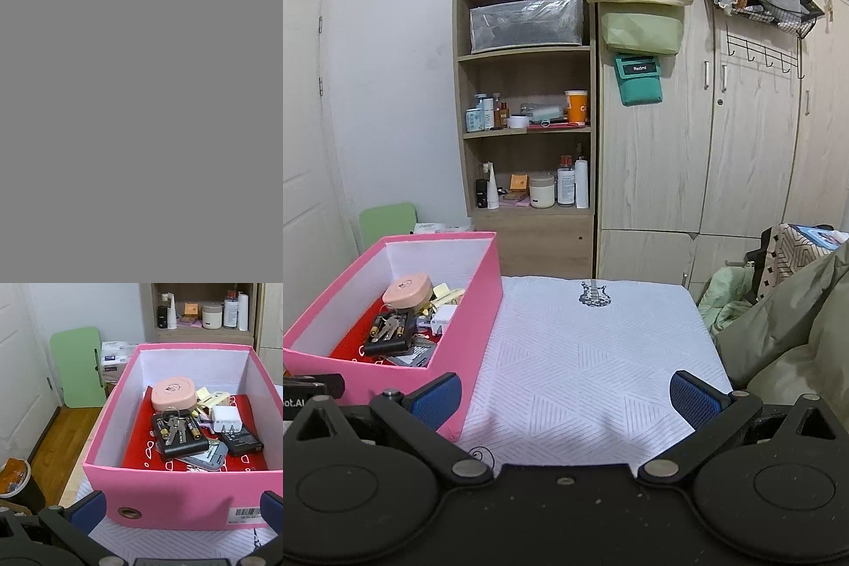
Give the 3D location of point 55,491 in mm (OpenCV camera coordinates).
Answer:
(-474, 348, 1220)

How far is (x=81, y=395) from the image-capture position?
5.682 feet

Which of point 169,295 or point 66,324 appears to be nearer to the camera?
point 169,295

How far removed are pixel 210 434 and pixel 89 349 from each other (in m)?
1.352

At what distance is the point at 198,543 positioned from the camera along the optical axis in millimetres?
243

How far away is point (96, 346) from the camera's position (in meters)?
1.514

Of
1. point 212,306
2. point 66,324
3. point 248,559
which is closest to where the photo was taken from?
point 248,559

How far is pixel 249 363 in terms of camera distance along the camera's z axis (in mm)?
396

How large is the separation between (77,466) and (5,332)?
1.223 meters

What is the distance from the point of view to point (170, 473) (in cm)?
19.4

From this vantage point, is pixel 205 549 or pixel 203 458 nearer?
pixel 205 549

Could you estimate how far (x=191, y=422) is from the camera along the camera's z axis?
333mm

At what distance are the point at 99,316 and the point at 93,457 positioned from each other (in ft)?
4.631

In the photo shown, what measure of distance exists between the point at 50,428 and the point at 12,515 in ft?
5.519

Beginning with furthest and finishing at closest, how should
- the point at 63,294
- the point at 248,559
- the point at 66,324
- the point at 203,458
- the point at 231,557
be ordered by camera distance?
the point at 66,324
the point at 63,294
the point at 203,458
the point at 231,557
the point at 248,559

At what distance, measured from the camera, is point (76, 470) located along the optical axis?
360 mm

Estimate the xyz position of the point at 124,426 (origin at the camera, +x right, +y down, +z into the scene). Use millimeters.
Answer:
(-24, 2, 335)

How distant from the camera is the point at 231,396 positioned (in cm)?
42.5

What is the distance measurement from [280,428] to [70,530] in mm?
254

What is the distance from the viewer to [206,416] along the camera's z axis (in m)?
0.382

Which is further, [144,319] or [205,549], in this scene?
[144,319]

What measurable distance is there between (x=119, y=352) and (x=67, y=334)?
467 mm

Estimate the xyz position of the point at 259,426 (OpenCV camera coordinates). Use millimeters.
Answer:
(178, 2, 337)
